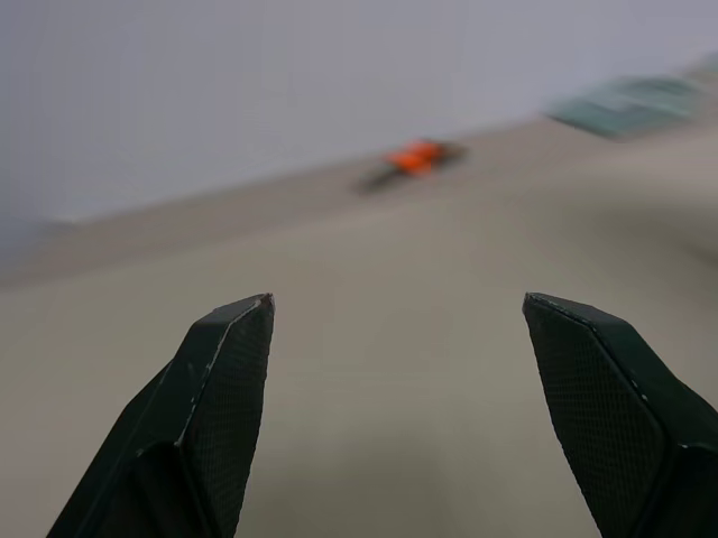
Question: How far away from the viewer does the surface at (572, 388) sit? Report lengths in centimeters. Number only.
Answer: 8.0

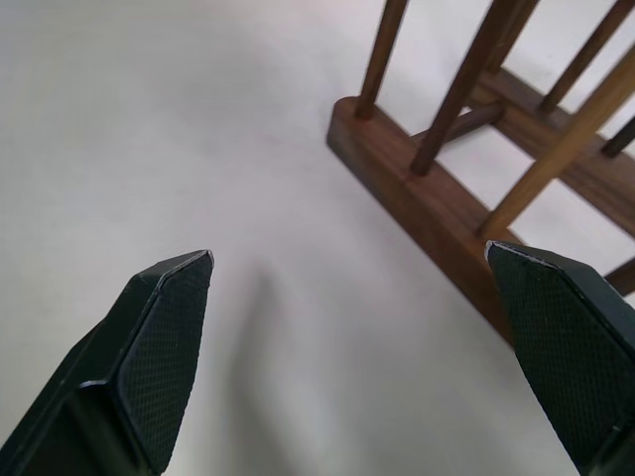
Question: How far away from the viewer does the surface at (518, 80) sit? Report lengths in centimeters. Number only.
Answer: 22.0

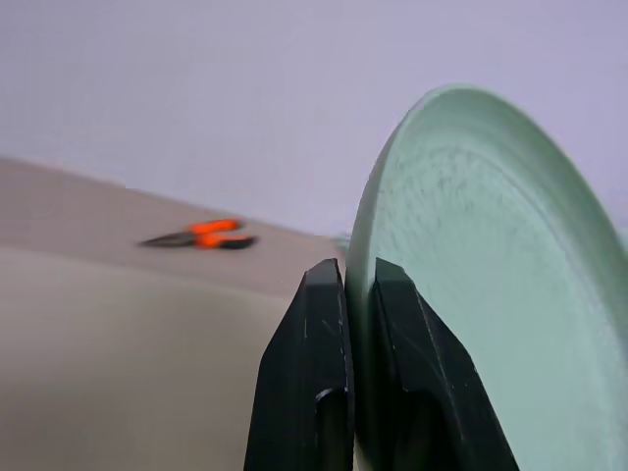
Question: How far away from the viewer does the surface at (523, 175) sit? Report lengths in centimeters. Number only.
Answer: 19.5

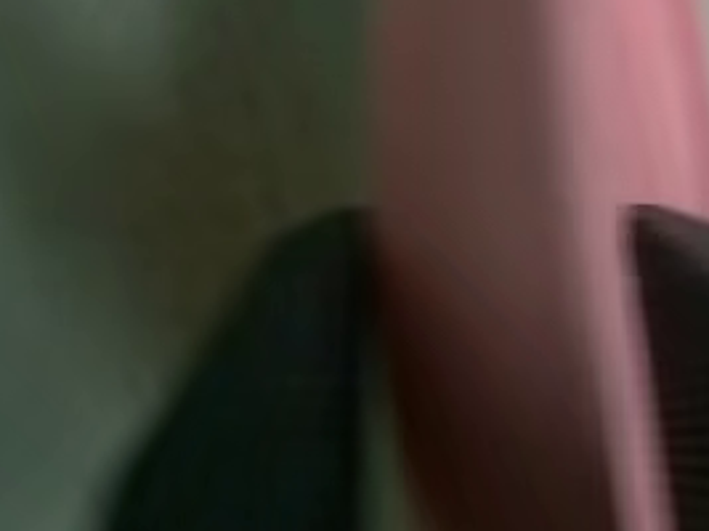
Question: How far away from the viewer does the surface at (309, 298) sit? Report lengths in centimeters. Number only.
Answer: 7.5

